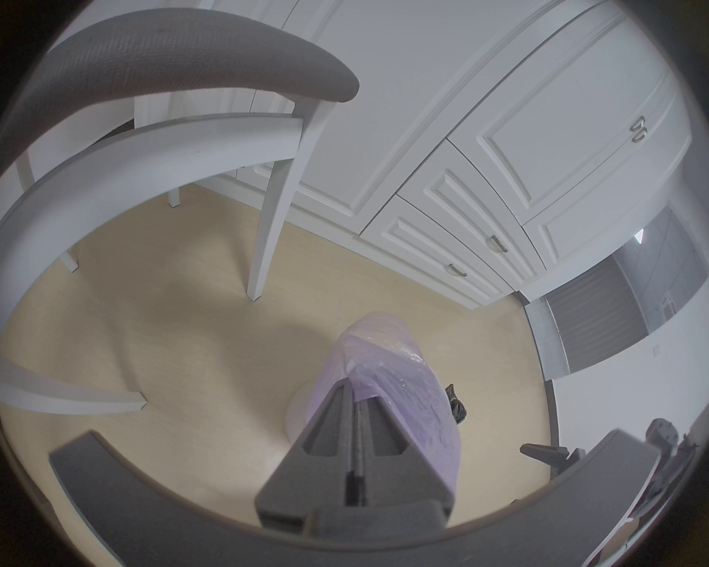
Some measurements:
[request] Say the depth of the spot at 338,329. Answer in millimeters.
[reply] approx. 502 millimeters
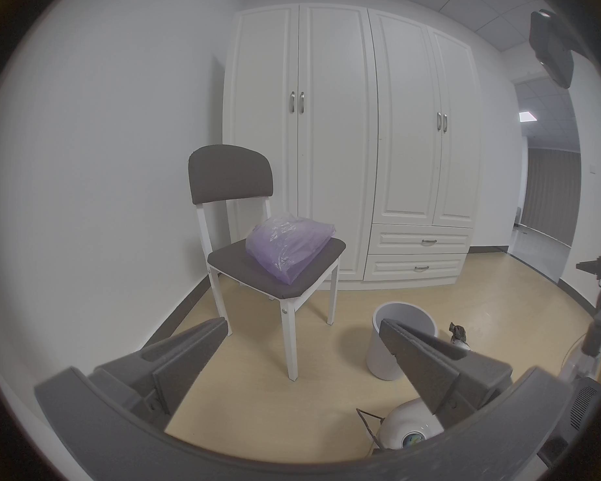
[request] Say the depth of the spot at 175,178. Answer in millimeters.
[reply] approx. 713 millimeters
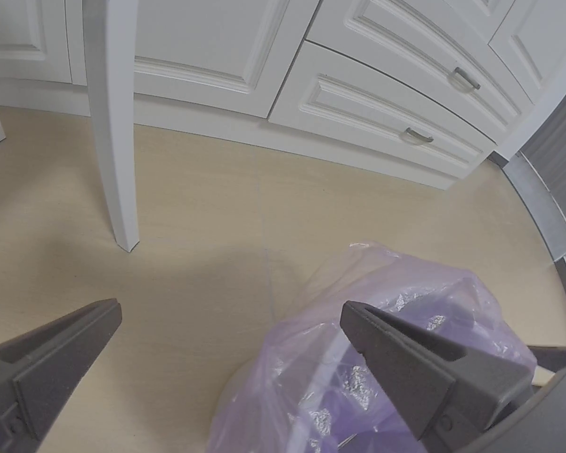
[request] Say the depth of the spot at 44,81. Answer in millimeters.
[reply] approx. 271 millimeters
